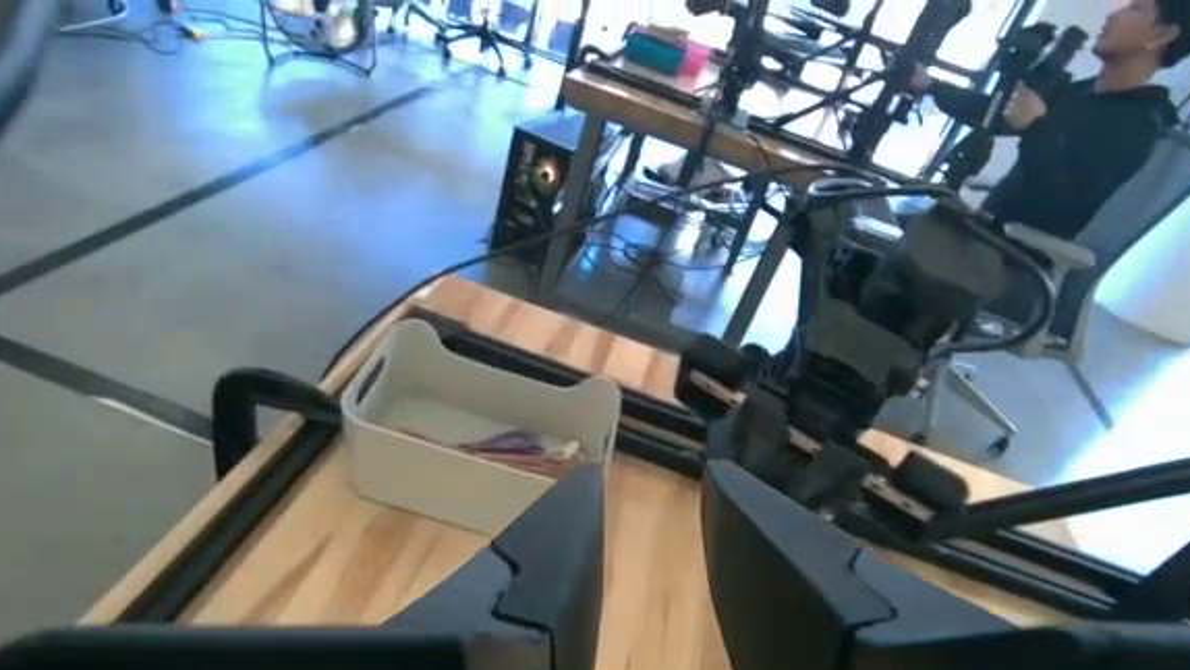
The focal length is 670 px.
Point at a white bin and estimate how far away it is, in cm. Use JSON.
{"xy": [421, 391], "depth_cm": 57.5}
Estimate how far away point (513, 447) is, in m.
0.567
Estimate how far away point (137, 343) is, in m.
1.673
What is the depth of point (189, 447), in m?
1.474
